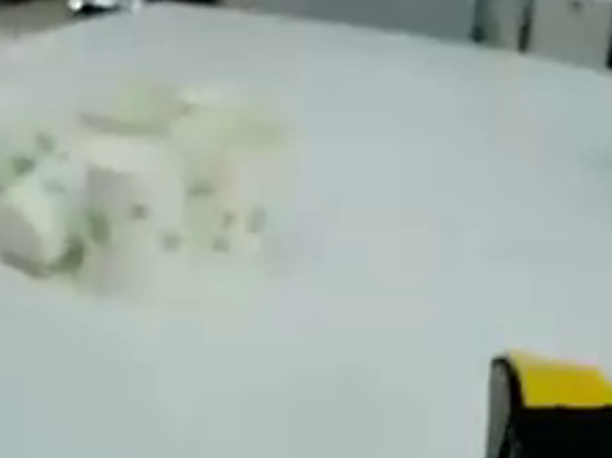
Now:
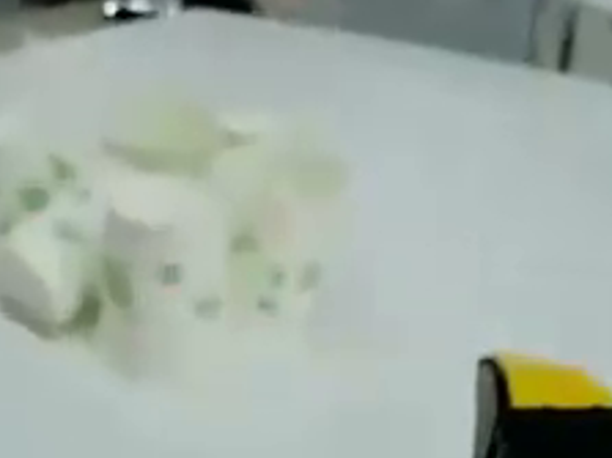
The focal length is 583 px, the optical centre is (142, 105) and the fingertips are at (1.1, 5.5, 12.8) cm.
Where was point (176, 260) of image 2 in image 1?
[143, 202]
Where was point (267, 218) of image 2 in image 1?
[220, 171]
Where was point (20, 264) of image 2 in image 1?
[16, 216]
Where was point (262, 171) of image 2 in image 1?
[220, 137]
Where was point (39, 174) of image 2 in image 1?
[26, 146]
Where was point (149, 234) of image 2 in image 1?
[120, 179]
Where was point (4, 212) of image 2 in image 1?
out of view
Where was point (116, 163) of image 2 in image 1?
[93, 131]
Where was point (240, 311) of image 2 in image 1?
[198, 247]
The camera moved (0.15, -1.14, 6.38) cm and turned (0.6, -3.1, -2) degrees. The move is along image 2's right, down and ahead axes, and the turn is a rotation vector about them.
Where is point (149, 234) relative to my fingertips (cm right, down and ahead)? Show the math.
Same point in image 1: (120, 179)
Lens distortion: small
Corrected for the turn = (120, 179) rotated by (-0.6, 3.1, 2) degrees = (149, 185)
Shift in y = 185 - 234 = -49 px
Pixels from centre = 185 - 105 = 80 px
Depth = (focal length * move down - pixels from centre * move ahead) / shift = (583 * (-1.14) - 80 * 6.38) / (-49) = (-664.62 - 510.4) / (-49) = -1175.02 / (-49) = 24.0 cm
Right of the camera = (x - centre x) * depth / focal length = (149 - 142) * 24.0 / 583 = 0.3 cm
Down from the camera = (y - centre y) * depth / focal length = (234 - 105) * 24.0 / 583 = 5.3 cm
Offset = (right, down, depth) - fingertips = (0.3, 5.3, 24.0) - (1.1, 5.5, 12.8) = (-0.8, -0.2, 11.2) cm
Would closing now pinch that exact spot? no
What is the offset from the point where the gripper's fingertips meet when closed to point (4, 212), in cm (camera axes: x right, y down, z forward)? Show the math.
Same point in image 1: out of view, so can't triangulate
Estimated depth ~ 32.8 cm
Right of the camera ~ -8.0 cm
Down from the camera ~ 6.3 cm
Offset = (right, down, depth) - fingertips = (-8.0, 6.3, 32.8) - (1.1, 5.5, 12.8) = (-9.1, 0.8, 20.0) cm
Would closing now pinch that exact spot? no
